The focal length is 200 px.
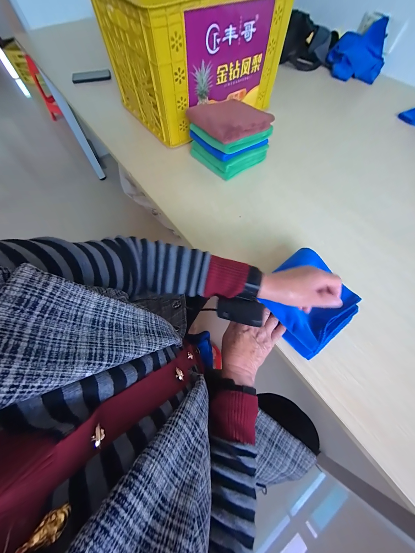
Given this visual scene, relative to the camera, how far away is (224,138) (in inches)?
19.12

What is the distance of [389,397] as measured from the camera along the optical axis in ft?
1.197

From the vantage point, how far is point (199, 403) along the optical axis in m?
0.209

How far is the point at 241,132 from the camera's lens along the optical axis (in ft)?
1.653

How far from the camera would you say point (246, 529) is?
222mm

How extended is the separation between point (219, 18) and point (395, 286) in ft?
2.598

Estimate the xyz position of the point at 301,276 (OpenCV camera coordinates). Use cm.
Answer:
(14.2, 0.0, 30.1)

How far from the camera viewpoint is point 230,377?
322 mm

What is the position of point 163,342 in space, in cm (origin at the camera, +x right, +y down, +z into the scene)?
(-4.8, 7.2, 21.8)

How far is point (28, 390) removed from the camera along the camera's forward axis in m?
0.118

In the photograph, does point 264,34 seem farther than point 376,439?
Yes

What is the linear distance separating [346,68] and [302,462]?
1.616m

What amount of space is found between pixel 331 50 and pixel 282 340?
1503 millimetres

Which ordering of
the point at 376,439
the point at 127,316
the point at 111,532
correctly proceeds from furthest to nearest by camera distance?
the point at 376,439, the point at 127,316, the point at 111,532

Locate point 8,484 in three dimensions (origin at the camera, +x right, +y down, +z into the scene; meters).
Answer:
(-0.096, 0.100, 0.096)

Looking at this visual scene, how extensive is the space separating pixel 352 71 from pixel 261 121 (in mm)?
982

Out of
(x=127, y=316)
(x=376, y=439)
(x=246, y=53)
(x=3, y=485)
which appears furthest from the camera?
(x=246, y=53)

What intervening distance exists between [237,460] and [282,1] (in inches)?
43.67

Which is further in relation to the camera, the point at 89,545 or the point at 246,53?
the point at 246,53

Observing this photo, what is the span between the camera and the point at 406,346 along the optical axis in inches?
15.85

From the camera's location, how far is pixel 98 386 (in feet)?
0.519

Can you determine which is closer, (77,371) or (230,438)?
(77,371)

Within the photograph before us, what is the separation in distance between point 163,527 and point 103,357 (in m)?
0.121
